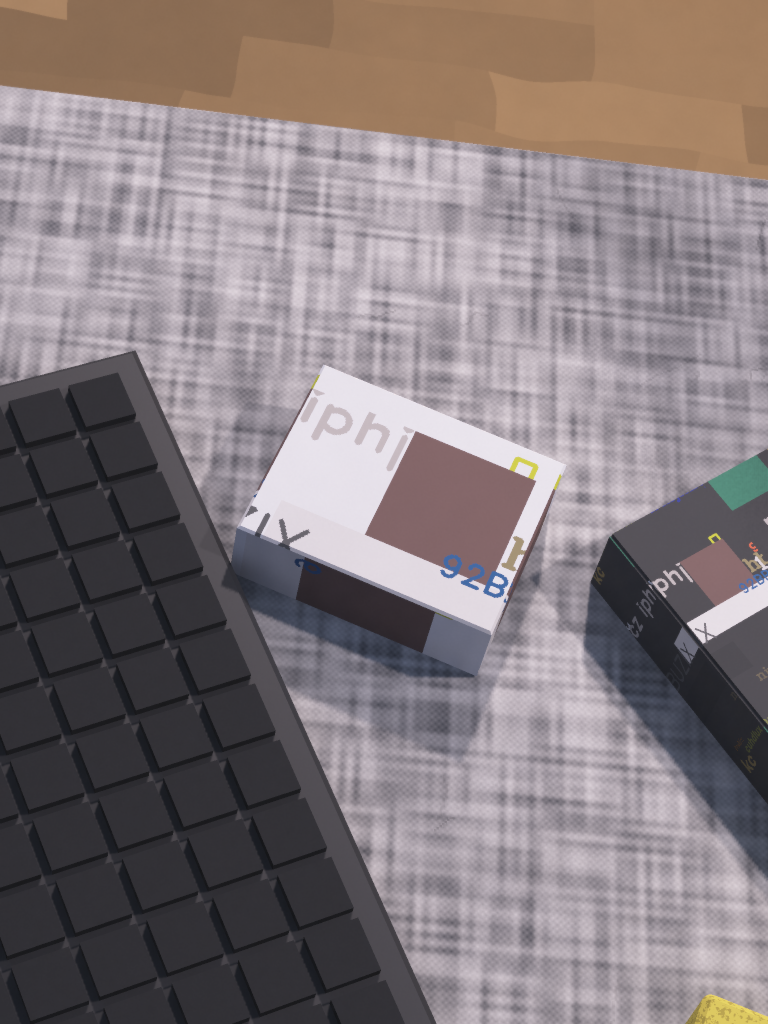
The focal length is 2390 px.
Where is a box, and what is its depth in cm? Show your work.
Location: (396, 519)
Opposite edges: (270, 464), (522, 571)
Size in pixels = √((522 − 270)² + (571 − 464)²) = 274 px
Physical size ≈ 8.1 cm
Distance = focal length × physical size ÷ size in pixels = 2390 × 8.1 ÷ 274 = 70.7 cm
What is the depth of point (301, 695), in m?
0.703
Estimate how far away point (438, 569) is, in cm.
70.1
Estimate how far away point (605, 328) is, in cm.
79.2
